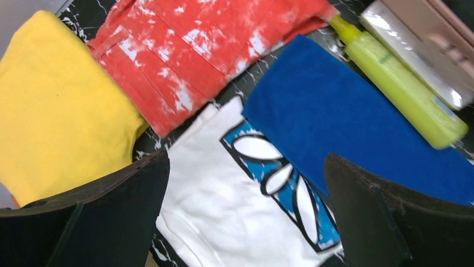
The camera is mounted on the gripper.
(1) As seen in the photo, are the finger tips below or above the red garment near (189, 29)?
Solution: below
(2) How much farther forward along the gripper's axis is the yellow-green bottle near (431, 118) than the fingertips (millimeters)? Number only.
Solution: 120
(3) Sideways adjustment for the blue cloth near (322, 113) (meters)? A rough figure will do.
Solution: right 0.10
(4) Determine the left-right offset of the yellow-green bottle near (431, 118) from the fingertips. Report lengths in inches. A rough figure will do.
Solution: right 9
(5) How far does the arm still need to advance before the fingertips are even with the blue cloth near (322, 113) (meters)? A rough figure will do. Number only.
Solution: 0.15
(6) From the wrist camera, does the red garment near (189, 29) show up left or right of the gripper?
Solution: left
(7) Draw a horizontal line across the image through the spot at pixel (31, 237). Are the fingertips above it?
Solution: yes
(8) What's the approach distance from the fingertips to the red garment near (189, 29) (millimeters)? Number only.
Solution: 257
